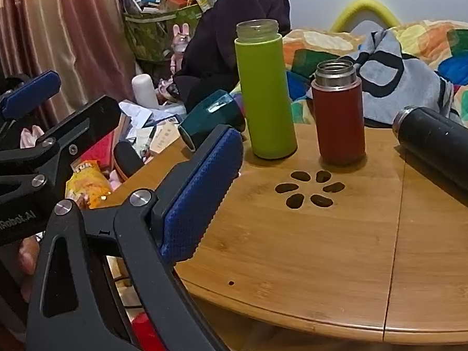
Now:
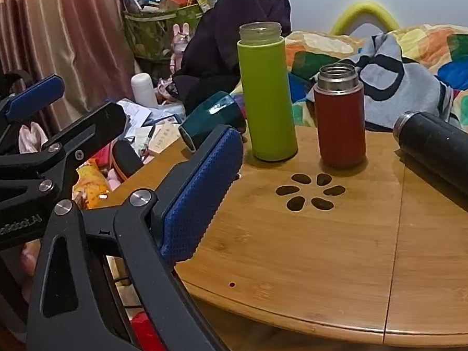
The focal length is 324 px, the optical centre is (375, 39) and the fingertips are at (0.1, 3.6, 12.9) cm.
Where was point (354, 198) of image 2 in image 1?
[354, 195]
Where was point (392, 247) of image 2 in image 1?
[392, 244]
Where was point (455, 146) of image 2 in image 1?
[455, 141]
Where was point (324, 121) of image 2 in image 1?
[322, 118]
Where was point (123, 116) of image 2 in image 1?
[119, 112]
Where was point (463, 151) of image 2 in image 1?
[463, 146]
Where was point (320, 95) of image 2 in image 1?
[317, 92]
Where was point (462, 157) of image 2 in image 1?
[462, 153]
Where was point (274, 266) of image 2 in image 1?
[275, 264]
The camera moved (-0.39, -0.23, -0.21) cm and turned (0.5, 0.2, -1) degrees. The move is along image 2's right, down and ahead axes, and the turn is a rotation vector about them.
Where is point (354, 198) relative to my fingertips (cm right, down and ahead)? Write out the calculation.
Same point in image 1: (354, 195)
Lens distortion: too large to triangulate
Depth ≈ 33.2 cm
Right of the camera ≈ -2.3 cm
Down from the camera ≈ 17.9 cm
From the fingertips = (right, down, depth) − fingertips = (-2.3, 17.9, 33.2) − (0.1, 3.6, 12.9) = (-2.4, 14.3, 20.3) cm
Between the fingers? no
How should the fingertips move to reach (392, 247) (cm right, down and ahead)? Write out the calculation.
Same point in image 1: (392, 244)
Lens distortion: too large to triangulate
Depth ≈ 25.8 cm
Right of the camera ≈ 1.6 cm
Down from the camera ≈ 19.6 cm
From the fingertips = (right, down, depth) − fingertips = (1.6, 19.6, 25.8) − (0.1, 3.6, 12.9) = (1.5, 16.0, 12.9) cm
Between the fingers? no
